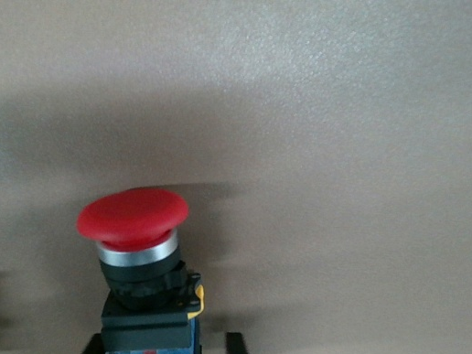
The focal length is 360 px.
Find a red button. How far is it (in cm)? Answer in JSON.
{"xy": [132, 219], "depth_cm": 11.8}
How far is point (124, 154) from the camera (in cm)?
13.7
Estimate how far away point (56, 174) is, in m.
0.14
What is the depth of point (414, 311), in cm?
15.6
